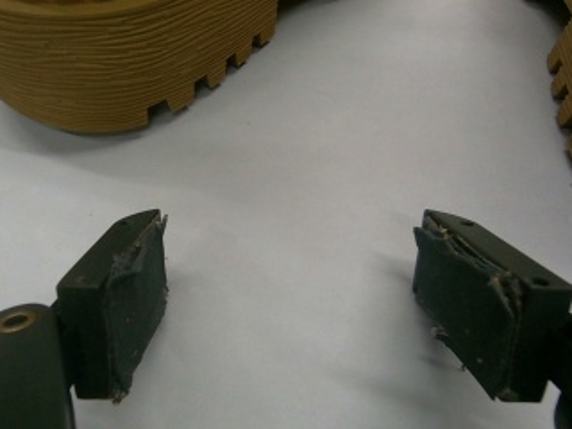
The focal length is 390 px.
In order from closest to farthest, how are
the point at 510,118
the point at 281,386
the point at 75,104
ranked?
the point at 281,386 → the point at 75,104 → the point at 510,118

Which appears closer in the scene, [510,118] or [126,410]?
[126,410]

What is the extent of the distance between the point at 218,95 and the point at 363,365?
0.107 metres

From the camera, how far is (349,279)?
0.355ft

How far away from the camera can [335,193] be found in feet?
0.408

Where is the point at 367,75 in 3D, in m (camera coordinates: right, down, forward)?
(0.032, -0.056, 0.158)

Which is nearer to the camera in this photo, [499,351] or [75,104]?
[499,351]

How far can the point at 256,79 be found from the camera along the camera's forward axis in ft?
0.503

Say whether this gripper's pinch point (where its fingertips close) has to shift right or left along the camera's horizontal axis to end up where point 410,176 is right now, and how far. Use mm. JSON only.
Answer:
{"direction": "right", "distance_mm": 40}

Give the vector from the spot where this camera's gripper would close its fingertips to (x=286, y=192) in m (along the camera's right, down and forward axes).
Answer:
(0.000, -0.013, 0.011)

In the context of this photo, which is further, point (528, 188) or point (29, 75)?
point (528, 188)

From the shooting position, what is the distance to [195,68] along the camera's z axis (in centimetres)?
13.1

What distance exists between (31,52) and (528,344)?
0.133 m

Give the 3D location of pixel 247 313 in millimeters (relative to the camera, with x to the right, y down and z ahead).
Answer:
(-10, 26, 101)

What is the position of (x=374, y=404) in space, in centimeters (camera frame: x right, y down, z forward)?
(2.0, 4.4, 9.1)

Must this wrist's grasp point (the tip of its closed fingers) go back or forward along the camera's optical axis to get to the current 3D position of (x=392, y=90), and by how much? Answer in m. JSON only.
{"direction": "forward", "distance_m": 0.041}

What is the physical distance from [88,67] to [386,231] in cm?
9.9

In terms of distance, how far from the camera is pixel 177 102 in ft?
0.438

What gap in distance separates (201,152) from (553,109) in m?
0.132

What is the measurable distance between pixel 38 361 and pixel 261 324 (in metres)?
0.057

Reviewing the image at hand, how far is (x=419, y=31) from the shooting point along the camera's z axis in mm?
178

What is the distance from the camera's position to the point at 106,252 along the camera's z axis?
69 millimetres

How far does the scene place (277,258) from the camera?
0.110m

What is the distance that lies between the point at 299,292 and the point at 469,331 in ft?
0.143

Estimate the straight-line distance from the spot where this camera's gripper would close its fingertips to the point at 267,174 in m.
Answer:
0.025

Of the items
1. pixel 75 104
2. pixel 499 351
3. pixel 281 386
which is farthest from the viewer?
pixel 75 104

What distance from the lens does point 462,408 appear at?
92 mm
